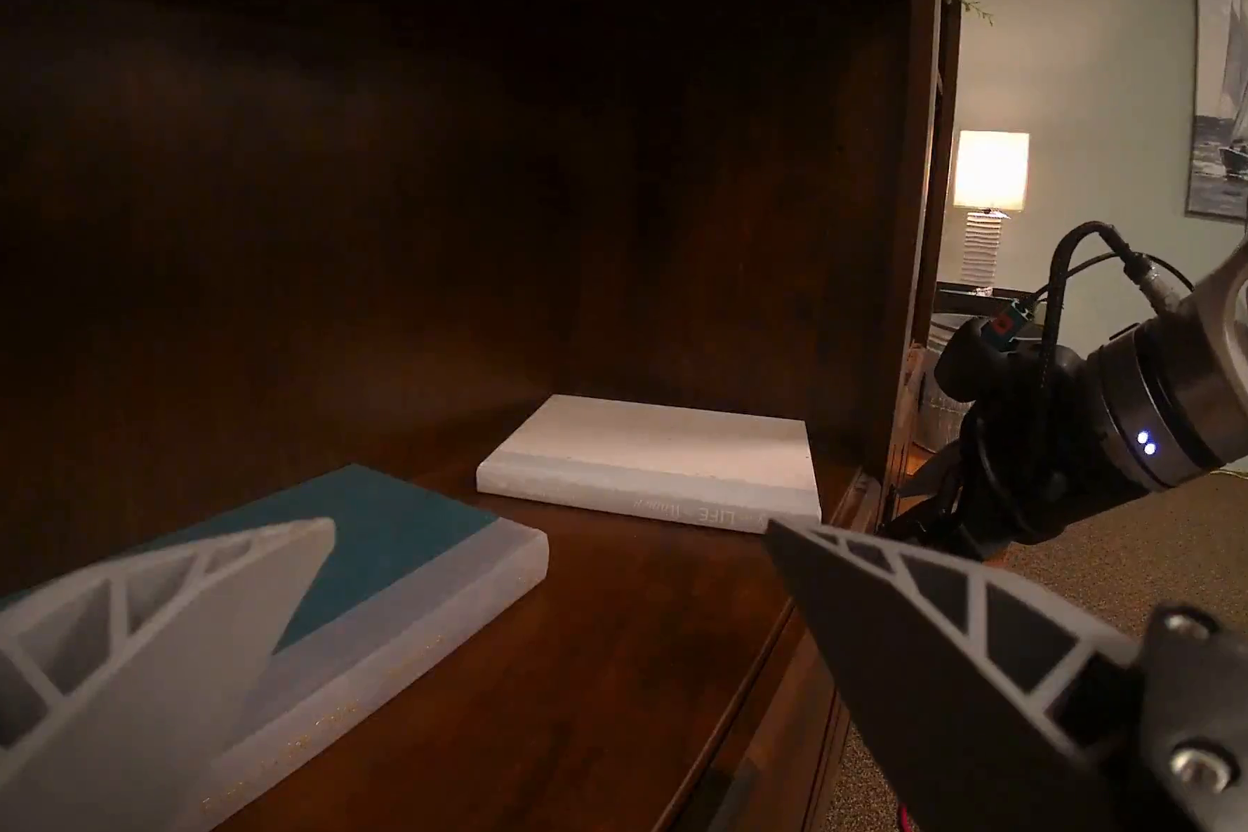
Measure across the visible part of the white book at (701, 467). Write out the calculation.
Actual span ~ 23.7 cm
Endpoints: (500, 445), (816, 480)
Apparent span = sqrt((816 - 500)**2 + (480 - 445)**2) = 318 px
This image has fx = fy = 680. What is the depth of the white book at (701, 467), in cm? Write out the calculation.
Distance from the camera = focal length * actual span / apparent span = 680 * 23.7 / 318 = 50.7 cm
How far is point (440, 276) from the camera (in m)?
0.519
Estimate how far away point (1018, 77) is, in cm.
266.9
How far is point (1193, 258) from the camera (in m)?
2.438
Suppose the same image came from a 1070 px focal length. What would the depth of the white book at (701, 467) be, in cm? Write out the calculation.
Distance from the camera = focal length * actual span / apparent span = 1070 * 23.7 / 318 = 79.7 cm
